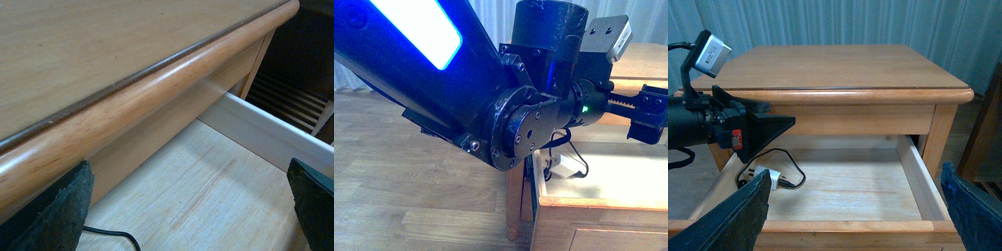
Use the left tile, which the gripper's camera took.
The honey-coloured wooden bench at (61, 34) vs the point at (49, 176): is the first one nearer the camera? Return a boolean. false
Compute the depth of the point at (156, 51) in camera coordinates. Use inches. Roughly 5.7 in from the viewpoint.
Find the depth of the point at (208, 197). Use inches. 10.8 in.
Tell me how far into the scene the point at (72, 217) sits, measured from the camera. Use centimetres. The depth is 8.4 cm.
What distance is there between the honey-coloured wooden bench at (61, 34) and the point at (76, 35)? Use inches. Best guess: 0.4 in.
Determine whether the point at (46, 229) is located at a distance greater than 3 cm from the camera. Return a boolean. true
